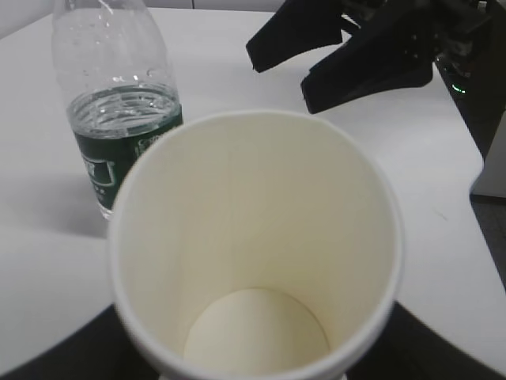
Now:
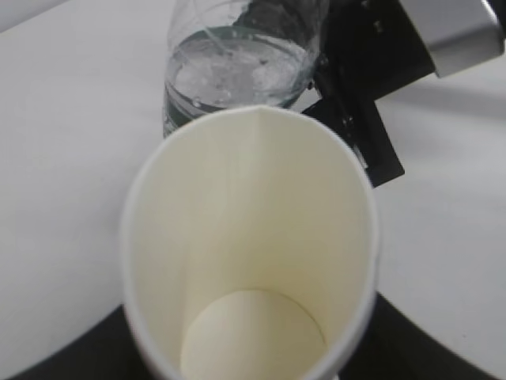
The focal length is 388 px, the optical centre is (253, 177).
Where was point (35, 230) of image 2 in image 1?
[2, 233]
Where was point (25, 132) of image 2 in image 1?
out of view
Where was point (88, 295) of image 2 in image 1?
[60, 278]
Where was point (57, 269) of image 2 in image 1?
[27, 261]
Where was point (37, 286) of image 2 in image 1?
[10, 277]
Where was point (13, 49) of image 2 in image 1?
out of view
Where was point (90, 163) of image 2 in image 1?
[48, 172]
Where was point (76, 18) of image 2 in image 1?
[19, 50]
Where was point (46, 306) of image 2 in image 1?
[21, 292]
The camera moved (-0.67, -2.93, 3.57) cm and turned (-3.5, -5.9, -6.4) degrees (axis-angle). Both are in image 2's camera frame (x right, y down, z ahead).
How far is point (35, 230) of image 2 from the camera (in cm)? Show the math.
Match in image 1: (2, 233)
Lens distortion: small
Without the rotation = (2, 233) rotated by (3.5, 5.9, 6.4) degrees = (53, 182)
Shift in y = 182 - 230 = -48 px
Pixels from centre = 182 - 177 = 5 px
Depth = (focal length * move down - pixels from centre * move ahead) / shift = (388 * (-2.93) - 5 * 3.57) / (-48) = (-1136.84 - 17.85) / (-48) = -1154.69 / (-48) = 24.1 cm
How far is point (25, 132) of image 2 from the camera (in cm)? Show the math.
Match in image 1: out of view, so can't triangulate
Estimated depth: about 31.9 cm
